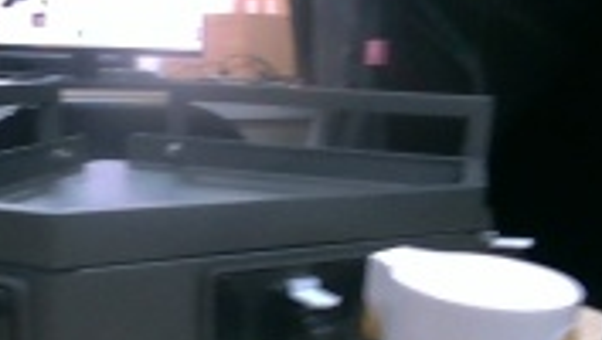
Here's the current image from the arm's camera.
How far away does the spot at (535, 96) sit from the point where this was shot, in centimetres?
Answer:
About 161.1 centimetres
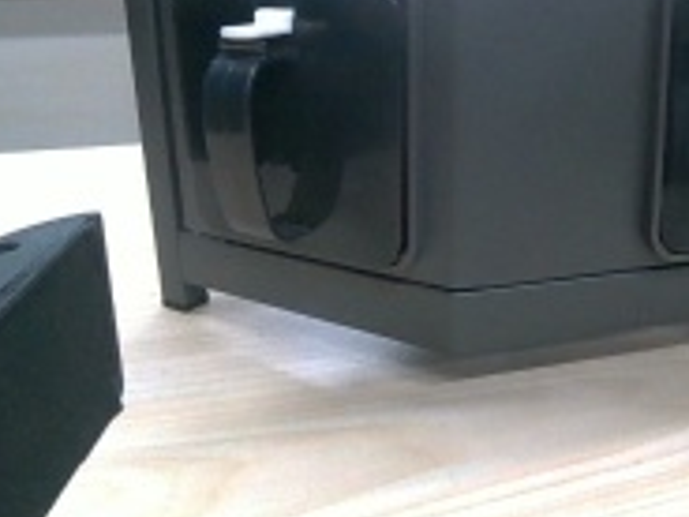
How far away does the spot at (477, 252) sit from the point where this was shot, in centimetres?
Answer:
About 21.4 centimetres
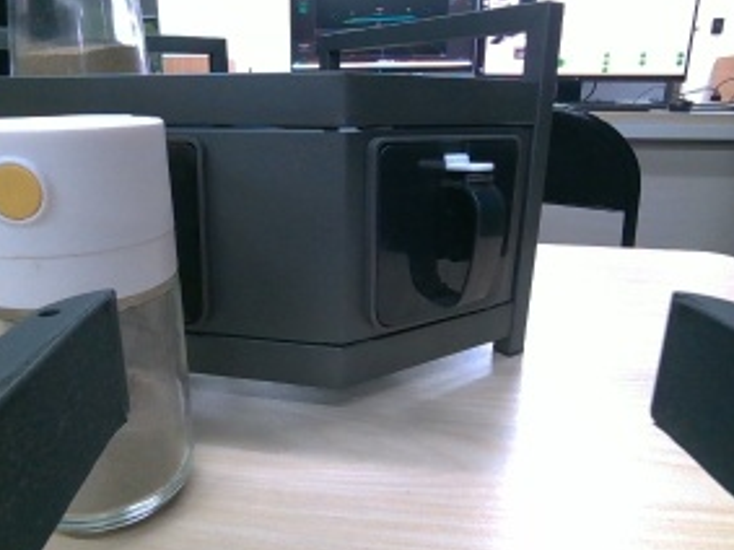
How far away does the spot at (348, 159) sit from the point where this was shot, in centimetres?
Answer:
About 22.0 centimetres
